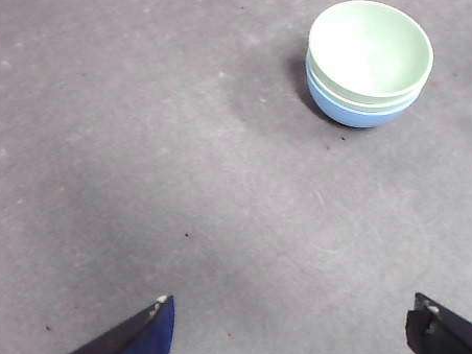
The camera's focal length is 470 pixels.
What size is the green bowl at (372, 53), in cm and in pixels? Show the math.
True span ~ 13.9 cm
Opposite edges: (309, 52), (432, 52)
Span in pixels = 432 - 309 = 123 px
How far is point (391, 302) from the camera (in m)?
0.480
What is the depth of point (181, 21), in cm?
63.4
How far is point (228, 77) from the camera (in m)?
0.597
